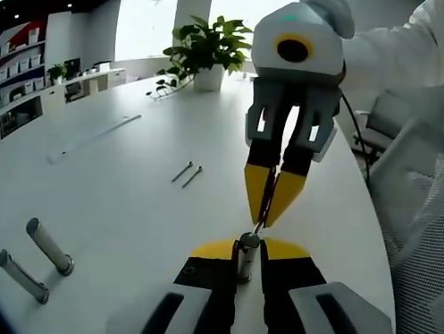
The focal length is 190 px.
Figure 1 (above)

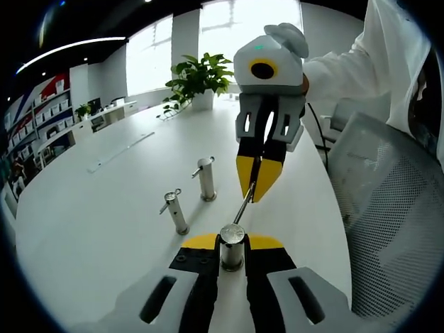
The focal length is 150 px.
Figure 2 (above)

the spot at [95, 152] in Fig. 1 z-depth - 12.6 in
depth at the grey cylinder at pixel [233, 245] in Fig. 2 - 4.3 in
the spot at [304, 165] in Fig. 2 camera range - 12.3 in
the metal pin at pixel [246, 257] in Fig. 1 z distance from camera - 4.9 in
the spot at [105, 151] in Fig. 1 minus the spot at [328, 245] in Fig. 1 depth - 5.8 in
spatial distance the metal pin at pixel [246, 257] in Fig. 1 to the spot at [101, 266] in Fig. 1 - 5.8 in
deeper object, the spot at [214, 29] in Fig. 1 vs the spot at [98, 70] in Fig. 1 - the spot at [98, 70] in Fig. 1
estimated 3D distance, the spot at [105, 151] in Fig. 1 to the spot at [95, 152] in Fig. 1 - 1.0 in
